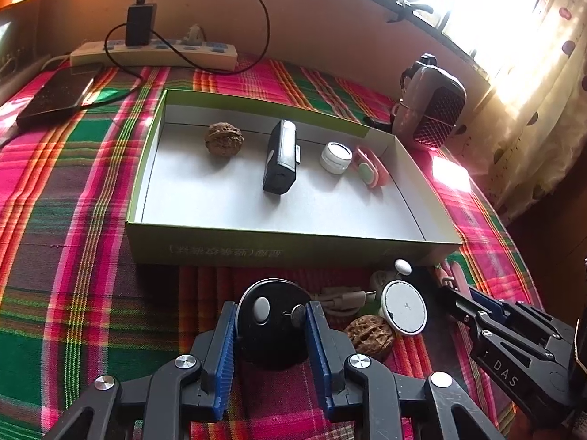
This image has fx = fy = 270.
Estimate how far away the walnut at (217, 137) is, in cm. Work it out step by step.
Actual size: about 3.0 cm
Edge pixels: (204, 135), (243, 143)
Size in the image = sqrt((243 - 204)^2 + (143 - 135)^2) = 40 px
Depth = focal length * actual size / size in the image = 270 * 3.0 / 40 = 20.2 cm
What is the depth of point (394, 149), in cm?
26.4
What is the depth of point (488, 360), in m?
0.107
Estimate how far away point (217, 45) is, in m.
0.341
